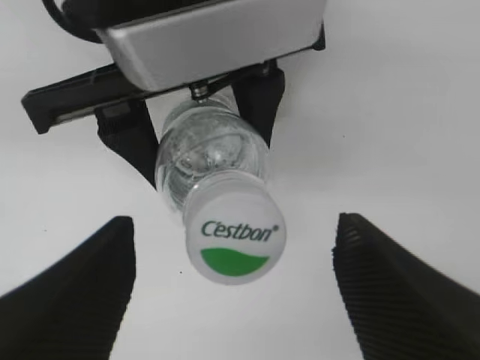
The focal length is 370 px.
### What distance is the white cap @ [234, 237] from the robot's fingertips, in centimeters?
Right now, the white cap @ [234, 237] is 1.1 cm from the gripper tips.

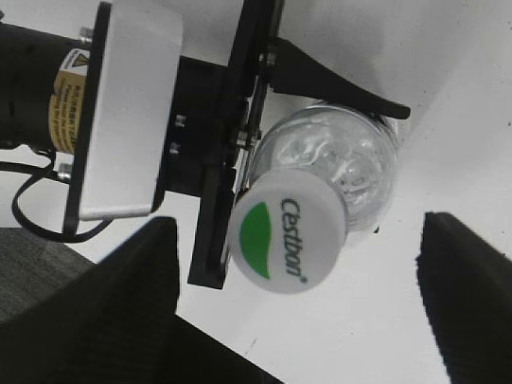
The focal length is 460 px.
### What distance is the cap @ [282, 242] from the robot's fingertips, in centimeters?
Right now, the cap @ [282, 242] is 0.5 cm from the gripper tips.

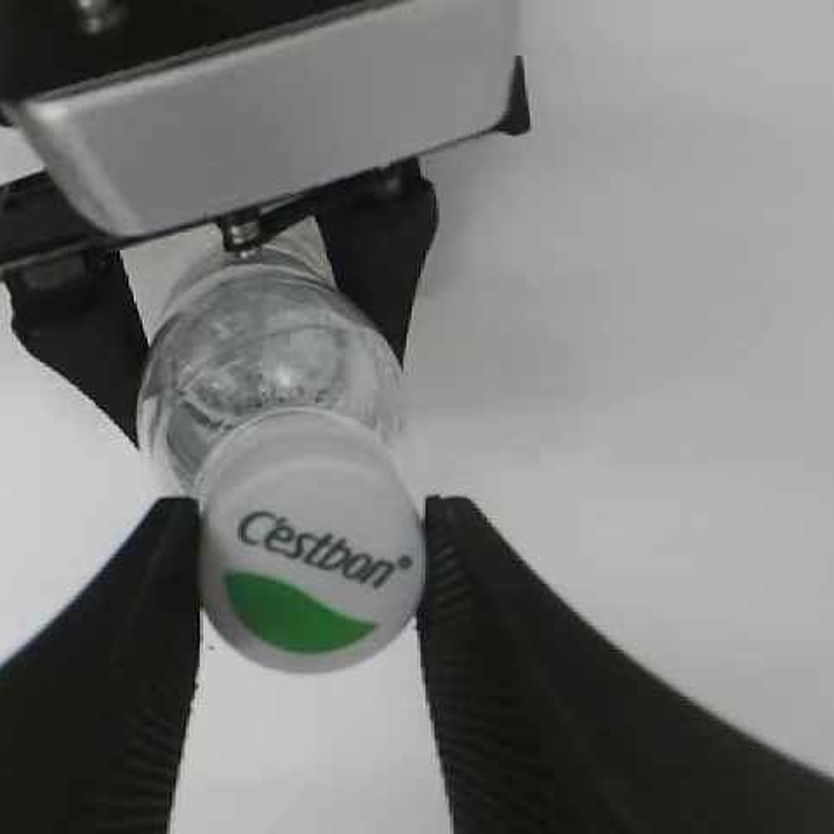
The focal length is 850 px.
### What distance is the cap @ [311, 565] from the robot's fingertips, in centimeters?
Right now, the cap @ [311, 565] is 1.1 cm from the gripper tips.

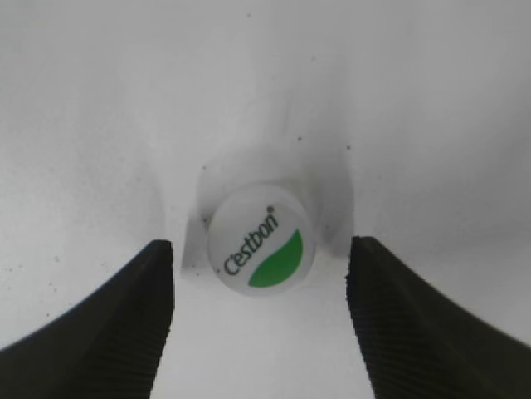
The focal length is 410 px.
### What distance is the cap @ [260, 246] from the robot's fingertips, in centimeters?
Right now, the cap @ [260, 246] is 1.7 cm from the gripper tips.

